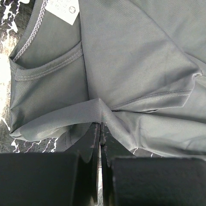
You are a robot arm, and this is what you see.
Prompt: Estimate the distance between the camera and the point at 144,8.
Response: The point at 144,8 lies at roughly 7 inches from the camera.

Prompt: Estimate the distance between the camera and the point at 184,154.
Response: The point at 184,154 lies at roughly 12 inches from the camera.

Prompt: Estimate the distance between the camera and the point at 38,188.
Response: The point at 38,188 lies at roughly 1 inch from the camera.

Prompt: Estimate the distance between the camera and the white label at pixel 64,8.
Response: The white label at pixel 64,8 lies at roughly 7 inches from the camera.

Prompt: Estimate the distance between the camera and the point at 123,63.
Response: The point at 123,63 lies at roughly 8 inches from the camera.

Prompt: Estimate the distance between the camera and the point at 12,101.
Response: The point at 12,101 lies at roughly 7 inches from the camera.

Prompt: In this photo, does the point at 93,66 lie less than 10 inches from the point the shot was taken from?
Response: yes

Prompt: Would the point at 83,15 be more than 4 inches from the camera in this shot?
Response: yes

